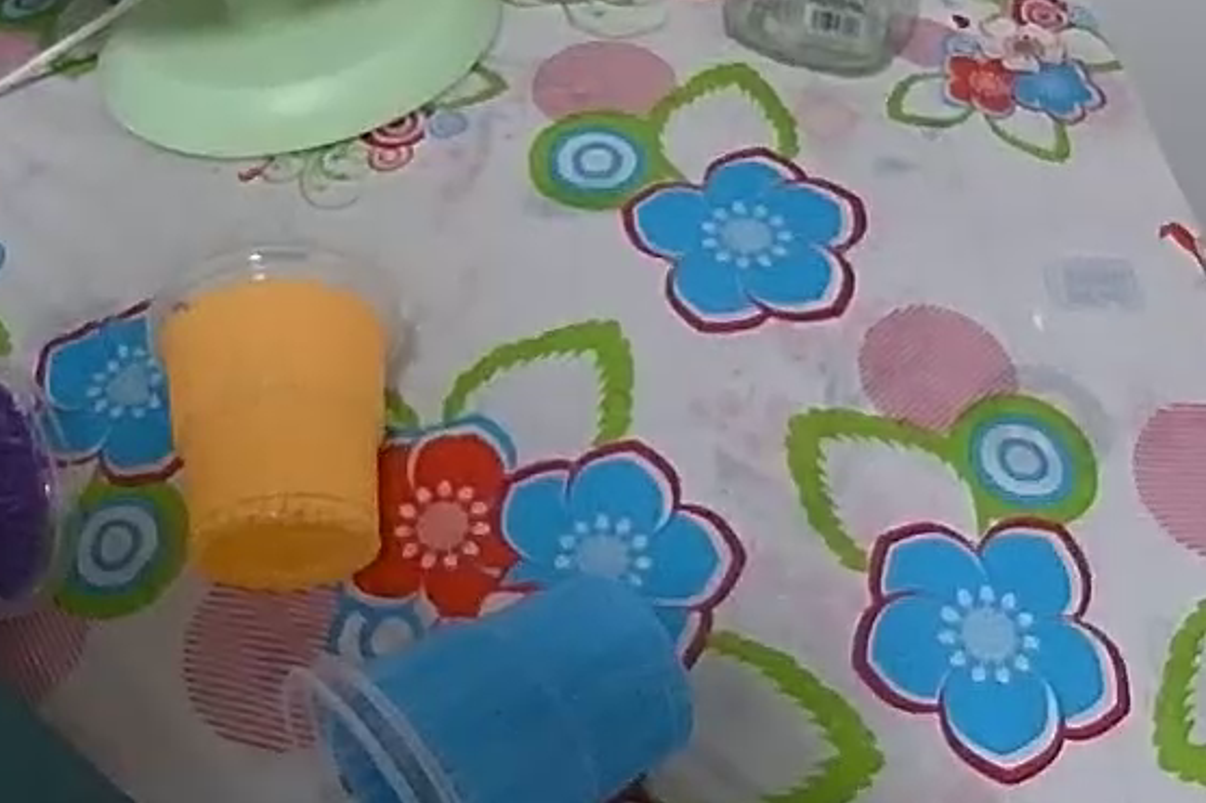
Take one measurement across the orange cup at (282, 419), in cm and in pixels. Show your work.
Actual size ~ 5.9 cm
Endpoints: (172, 419), (382, 419)
Size in pixels = 382 - 172 = 210 px
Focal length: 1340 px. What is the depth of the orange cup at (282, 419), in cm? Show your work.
Distance = focal length * actual size / size in pixels = 1340 * 5.9 / 210 = 37.6 cm
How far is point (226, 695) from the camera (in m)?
0.37
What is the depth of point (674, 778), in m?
0.35
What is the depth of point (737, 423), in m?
0.42
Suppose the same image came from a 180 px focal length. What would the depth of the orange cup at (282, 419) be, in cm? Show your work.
Distance = focal length * actual size / size in pixels = 180 * 5.9 / 210 = 5.1 cm
